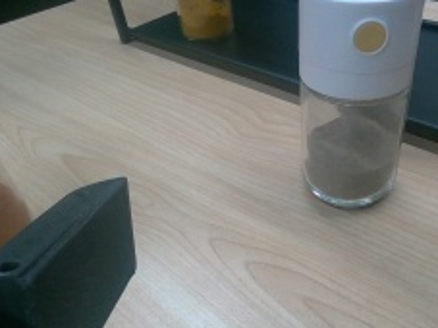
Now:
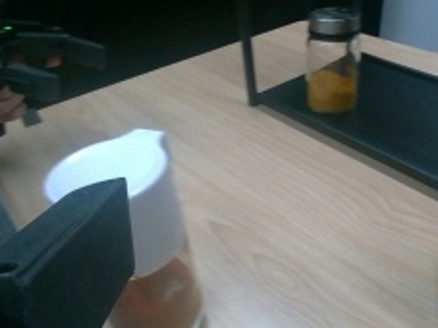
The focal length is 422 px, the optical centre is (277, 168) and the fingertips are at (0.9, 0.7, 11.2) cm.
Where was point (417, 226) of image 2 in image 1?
[287, 133]
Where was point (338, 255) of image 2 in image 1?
[201, 169]
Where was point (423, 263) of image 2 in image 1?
[290, 166]
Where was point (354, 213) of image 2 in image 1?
[222, 129]
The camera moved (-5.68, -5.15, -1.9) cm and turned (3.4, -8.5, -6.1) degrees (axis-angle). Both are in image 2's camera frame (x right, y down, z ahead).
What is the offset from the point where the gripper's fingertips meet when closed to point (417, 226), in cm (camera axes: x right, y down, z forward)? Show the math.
In image 1: (287, 133)
Lens distortion: small
With the camera's turn undone = (287, 133) rotated by (-3.4, 8.5, 6.1) degrees = (352, 162)
Disparity in x = 352 - 417 = -65 px
Pixels from centre = 352 - 277 = 75 px
Depth = (focal length * move right - pixels from centre * move ahead) / disparity = (422 * (-5.68) - 75 * (-1.9)) / (-65) = (-2396.96 - (-142.5)) / (-65) = -2254.46 / (-65) = 34.7 cm
Right of the camera = (x - centre x) * depth / focal length = (417 - 277) * 34.7 / 422 = 11.5 cm
Down from the camera = (y - centre y) * depth / focal length = (226 - 168) * 34.7 / 422 = 4.8 cm
From the fingertips = (right, down, depth) - fingertips = (11.5, 4.8, 34.7) - (0.9, 0.7, 11.2) = (10.6, 4.1, 23.5) cm
Would the fingertips close on that exact spot? no
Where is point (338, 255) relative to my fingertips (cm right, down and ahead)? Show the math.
In image 1: (201, 169)
Lens distortion: small
With the camera's turn undone = (201, 169) rotated by (-3.4, 8.5, 6.1) degrees = (263, 189)
Disparity in x = 263 - 338 = -75 px
Pixels from centre = 263 - 277 = -14 px
Depth = (focal length * move right - pixels from centre * move ahead) / disparity = (422 * (-5.68) - (-14) * (-1.9)) / (-75) = (-2396.96 - 26.6) / (-75) = -2423.56 / (-75) = 32.3 cm
Right of the camera = (x - centre x) * depth / focal length = (338 - 277) * 32.3 / 422 = 4.7 cm
Down from the camera = (y - centre y) * depth / focal length = (255 - 168) * 32.3 / 422 = 6.7 cm
From the fingertips = (right, down, depth) - fingertips = (4.7, 6.7, 32.3) - (0.9, 0.7, 11.2) = (3.8, 6.0, 21.1) cm
Would the fingertips close on that exact spot? no
